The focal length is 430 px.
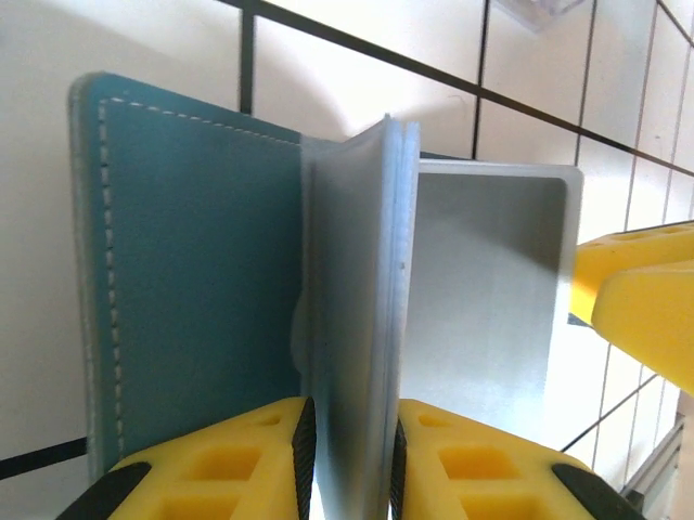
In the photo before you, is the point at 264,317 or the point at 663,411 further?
the point at 663,411

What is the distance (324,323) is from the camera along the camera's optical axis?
0.092m

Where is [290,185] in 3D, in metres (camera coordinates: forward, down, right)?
(0.087, -0.016, -0.011)

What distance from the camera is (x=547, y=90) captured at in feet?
0.660

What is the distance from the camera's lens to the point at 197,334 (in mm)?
72

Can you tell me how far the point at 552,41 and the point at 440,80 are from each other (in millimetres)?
89

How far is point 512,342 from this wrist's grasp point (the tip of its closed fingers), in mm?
61

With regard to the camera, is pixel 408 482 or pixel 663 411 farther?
pixel 663 411

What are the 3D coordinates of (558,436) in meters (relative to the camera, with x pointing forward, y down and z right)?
(0.271, 0.111, 0.137)

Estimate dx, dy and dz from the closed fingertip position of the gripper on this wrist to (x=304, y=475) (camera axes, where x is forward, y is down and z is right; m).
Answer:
(-0.010, 0.008, -0.009)

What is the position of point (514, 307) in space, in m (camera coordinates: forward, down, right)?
(0.126, 0.013, 0.050)

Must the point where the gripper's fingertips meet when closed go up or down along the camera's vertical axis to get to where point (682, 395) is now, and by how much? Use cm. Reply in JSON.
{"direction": "down", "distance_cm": 13.9}

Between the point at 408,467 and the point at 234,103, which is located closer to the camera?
the point at 408,467

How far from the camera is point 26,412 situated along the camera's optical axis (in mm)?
83

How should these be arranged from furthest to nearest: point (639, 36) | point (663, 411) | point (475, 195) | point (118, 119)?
1. point (663, 411)
2. point (639, 36)
3. point (475, 195)
4. point (118, 119)

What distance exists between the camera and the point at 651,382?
1.374 ft

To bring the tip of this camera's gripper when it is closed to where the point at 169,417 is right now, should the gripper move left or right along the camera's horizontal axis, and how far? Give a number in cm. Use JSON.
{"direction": "left", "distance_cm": 3.0}

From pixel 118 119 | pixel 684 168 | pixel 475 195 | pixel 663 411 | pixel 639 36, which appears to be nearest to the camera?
pixel 118 119

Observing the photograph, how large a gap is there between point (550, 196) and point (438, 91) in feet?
0.183

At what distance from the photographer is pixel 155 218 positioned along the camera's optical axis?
0.063m

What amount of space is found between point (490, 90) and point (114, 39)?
0.451 ft

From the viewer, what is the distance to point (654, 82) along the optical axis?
0.302 metres

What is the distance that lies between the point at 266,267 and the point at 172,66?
0.160 feet

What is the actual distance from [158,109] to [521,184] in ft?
0.320

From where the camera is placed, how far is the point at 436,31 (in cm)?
14.5

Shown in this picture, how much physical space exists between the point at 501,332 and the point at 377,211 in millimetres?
78

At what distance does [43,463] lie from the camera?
86 millimetres
